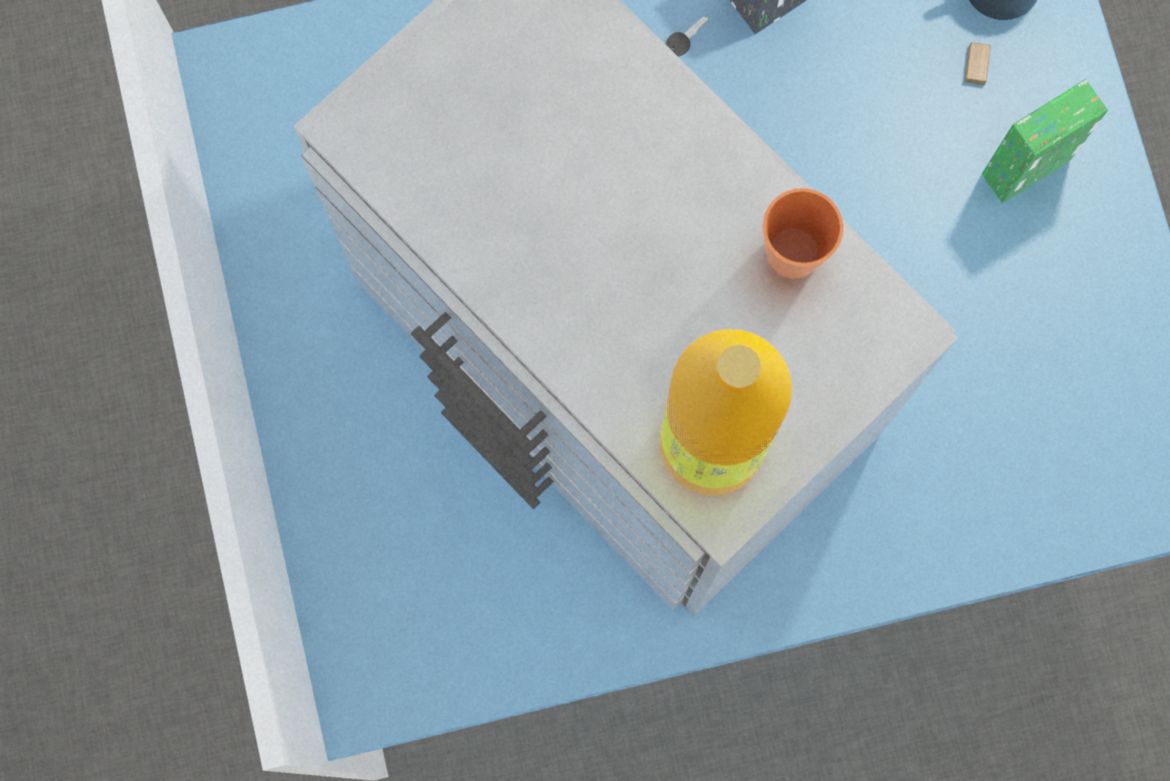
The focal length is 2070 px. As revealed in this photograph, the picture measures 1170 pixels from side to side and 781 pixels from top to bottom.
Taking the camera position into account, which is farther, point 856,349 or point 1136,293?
point 1136,293

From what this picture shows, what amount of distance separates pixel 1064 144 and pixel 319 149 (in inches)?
31.96

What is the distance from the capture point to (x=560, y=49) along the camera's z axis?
1789 mm

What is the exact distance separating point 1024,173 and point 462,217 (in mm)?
688

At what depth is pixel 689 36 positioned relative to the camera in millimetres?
2293

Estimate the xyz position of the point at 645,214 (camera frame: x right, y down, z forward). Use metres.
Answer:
(0.052, -0.150, 1.761)

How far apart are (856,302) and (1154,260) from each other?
0.636 metres

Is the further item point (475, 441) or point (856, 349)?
point (475, 441)

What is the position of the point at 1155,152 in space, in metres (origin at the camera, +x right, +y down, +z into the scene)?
(0.811, -0.338, 2.936)

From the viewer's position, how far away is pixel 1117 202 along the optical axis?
225.7cm

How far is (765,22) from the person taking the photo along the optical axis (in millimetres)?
2277

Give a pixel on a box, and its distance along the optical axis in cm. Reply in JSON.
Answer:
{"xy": [1044, 141], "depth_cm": 209.3}

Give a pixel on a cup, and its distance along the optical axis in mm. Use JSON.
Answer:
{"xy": [801, 231], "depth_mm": 1753}

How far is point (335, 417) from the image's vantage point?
2.212m

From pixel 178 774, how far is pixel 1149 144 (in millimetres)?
1610

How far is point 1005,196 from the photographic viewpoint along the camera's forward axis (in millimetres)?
2233

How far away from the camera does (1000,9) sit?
2.271m

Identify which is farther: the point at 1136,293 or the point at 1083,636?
the point at 1083,636

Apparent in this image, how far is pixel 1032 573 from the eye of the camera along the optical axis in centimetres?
217.9
